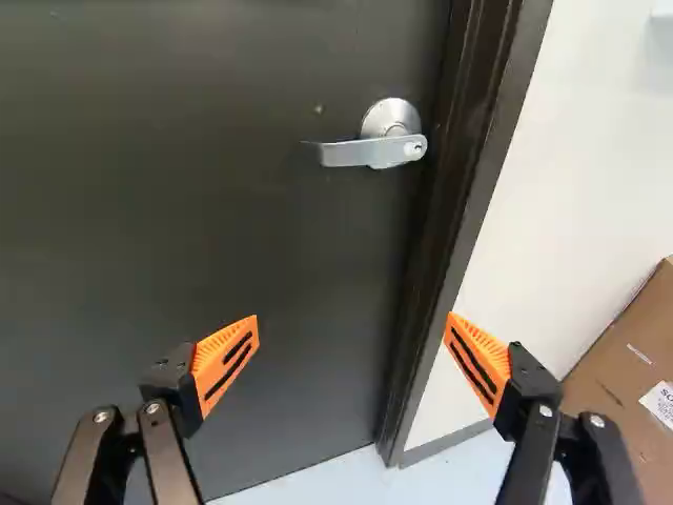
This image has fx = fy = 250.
<question>What distance separates the silver lever near <368, 152> from the camera? Roughly is fine.</question>
<answer>26 cm</answer>
<question>Assess if the point at <508, 366> is at a larger distance from the camera than the point at <594, 42>. True or false?</question>
<answer>false</answer>
<question>If I drew a straight line from the point at <169, 343> to the silver lever near <368, 152>, how long would it be? Roughly is fine.</question>
<answer>43 cm</answer>
